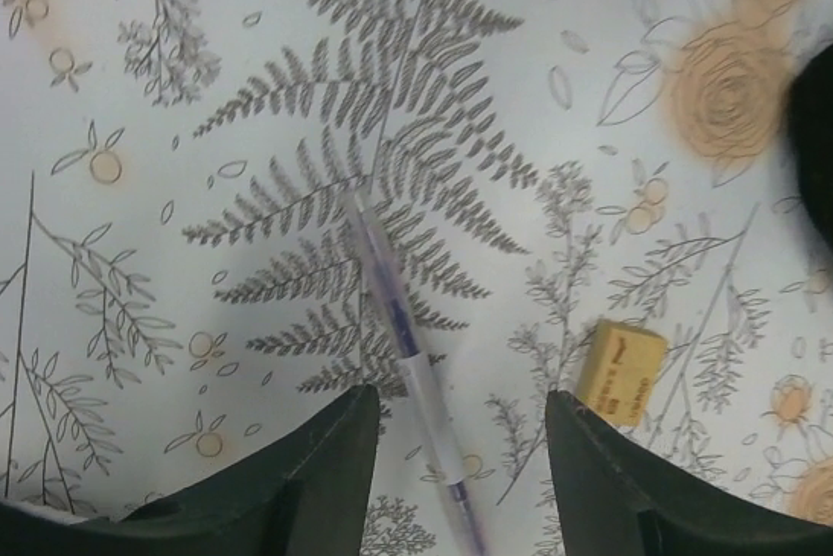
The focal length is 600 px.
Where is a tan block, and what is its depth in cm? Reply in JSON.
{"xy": [623, 372], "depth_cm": 19.7}
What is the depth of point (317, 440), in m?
0.104
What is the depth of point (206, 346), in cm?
18.2
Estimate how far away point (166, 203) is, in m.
0.168
